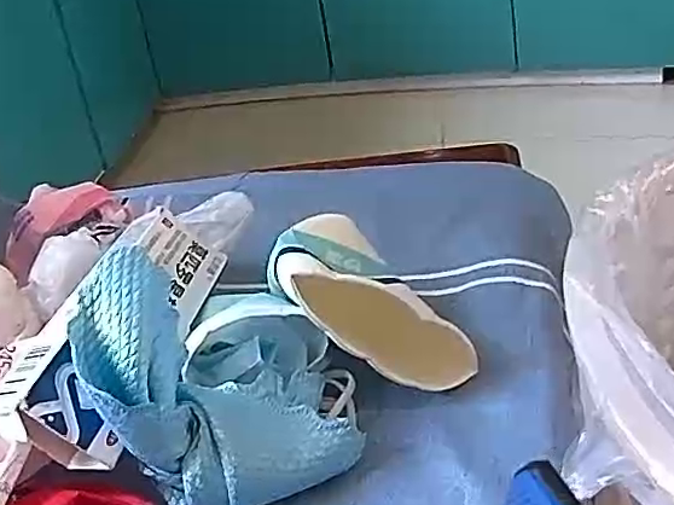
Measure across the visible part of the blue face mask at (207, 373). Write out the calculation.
Actual span ≈ 11.3 cm
Edge pixels: (107, 252), (304, 489)
Span in the image = √((304 - 107)² + (489 - 252)²) = 308 px
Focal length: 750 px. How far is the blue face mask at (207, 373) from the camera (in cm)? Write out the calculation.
Distance from the camera = focal length · actual span / span in the image = 750 · 11.3 / 308 = 27.5 cm
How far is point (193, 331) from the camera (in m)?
0.316
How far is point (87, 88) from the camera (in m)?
1.433
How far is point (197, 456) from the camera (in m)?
0.258
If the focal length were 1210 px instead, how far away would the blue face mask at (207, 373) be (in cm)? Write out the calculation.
Distance from the camera = focal length · actual span / span in the image = 1210 · 11.3 / 308 = 44.4 cm
